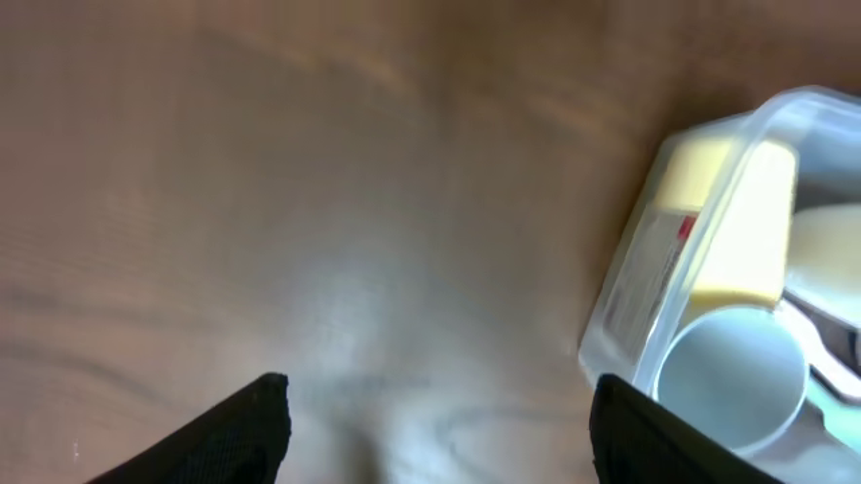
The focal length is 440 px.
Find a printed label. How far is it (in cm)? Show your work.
Pixel: (662, 234)
Edge pixels: (617, 343), (671, 211)
Apparent size = √((671 − 617)² + (343 − 211)²) = 143 px
Physical size ≈ 7.6 cm
Depth = focal length × physical size / apparent size = 440 × 7.6 / 143 = 23.4 cm
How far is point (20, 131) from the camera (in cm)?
26.6
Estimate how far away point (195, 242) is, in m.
0.280
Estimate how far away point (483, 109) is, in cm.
26.9
